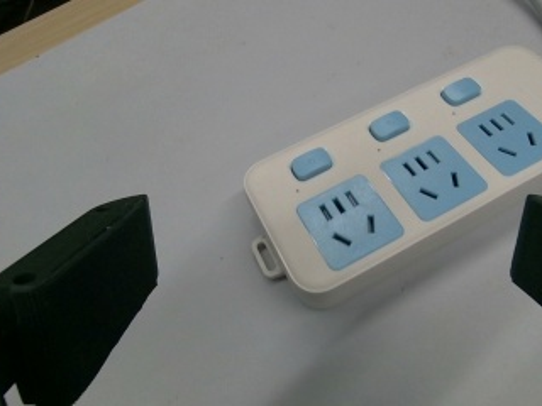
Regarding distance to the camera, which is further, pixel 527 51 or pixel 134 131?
pixel 134 131

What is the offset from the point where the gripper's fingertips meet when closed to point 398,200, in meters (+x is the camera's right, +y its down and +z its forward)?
(0.033, -0.003, 0.041)

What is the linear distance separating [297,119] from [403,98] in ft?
0.22

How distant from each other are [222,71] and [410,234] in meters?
0.17

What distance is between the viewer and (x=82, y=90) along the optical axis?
0.27 meters

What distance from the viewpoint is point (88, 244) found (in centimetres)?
7.2

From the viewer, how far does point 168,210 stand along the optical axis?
0.20m

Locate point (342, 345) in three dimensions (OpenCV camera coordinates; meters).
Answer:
(0.031, 0.061, 0.154)

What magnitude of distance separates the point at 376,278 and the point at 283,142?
0.320 ft

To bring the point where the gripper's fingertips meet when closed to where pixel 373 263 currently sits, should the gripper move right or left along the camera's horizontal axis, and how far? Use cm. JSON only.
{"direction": "right", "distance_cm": 1.9}

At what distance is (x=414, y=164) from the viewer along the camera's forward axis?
0.16 meters

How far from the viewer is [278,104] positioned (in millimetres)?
230

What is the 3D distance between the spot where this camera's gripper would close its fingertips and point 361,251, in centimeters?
4.0

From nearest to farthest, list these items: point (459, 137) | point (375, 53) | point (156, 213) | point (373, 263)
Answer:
point (373, 263) → point (459, 137) → point (156, 213) → point (375, 53)

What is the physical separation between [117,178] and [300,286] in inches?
5.37

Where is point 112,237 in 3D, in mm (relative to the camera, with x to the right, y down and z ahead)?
(-32, 7, 78)

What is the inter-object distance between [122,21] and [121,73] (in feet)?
0.21

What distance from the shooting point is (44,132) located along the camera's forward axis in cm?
25.2

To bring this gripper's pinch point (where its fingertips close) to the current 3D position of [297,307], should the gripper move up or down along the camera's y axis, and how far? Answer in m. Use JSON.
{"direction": "down", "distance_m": 0.045}

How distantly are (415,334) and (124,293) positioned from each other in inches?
4.75

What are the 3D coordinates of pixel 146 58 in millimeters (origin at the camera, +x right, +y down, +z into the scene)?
(-89, -105, 275)

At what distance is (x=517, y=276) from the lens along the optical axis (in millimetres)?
87

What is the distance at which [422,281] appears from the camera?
160 millimetres

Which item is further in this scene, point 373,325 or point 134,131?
point 134,131

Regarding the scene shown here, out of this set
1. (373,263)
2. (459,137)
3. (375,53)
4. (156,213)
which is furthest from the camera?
(375,53)

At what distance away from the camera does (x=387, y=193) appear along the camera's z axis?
153 mm

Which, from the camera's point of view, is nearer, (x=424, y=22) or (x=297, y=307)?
(x=297, y=307)
